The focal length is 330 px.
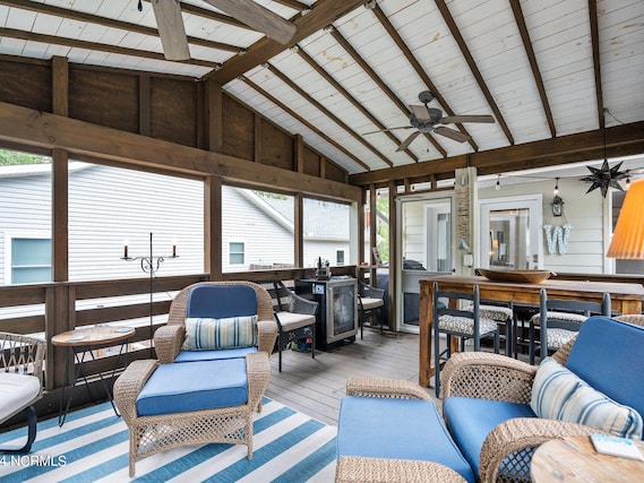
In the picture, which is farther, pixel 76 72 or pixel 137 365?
pixel 76 72

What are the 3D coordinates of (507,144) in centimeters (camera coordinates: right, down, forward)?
(238, -125, 421)

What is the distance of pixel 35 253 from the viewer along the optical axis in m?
3.03

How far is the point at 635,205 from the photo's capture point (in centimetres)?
111

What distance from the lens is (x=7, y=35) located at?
249 cm

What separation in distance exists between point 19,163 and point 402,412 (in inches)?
142

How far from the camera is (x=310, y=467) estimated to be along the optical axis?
207 centimetres

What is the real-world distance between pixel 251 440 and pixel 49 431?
64.4 inches

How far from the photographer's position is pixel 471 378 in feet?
6.19

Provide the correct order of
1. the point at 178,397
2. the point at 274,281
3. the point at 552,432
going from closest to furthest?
the point at 552,432
the point at 178,397
the point at 274,281

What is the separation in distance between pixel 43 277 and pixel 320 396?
109 inches

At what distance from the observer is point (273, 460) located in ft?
6.99

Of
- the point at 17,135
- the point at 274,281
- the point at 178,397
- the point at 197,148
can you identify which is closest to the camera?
the point at 178,397

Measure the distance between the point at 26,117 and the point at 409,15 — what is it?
3.23 meters

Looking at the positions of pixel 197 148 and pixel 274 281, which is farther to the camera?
pixel 274 281

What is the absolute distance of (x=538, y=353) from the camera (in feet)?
12.9

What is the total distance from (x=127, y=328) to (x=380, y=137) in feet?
12.4

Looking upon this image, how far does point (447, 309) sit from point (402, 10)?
2603 mm

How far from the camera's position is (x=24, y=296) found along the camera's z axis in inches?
108

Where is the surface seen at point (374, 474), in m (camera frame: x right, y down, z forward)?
(0.18, 0.79, 1.13)

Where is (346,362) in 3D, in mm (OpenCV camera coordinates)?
(301, 1458, 3986)

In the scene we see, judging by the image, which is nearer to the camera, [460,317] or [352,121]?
[460,317]

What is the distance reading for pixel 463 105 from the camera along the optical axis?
3704mm
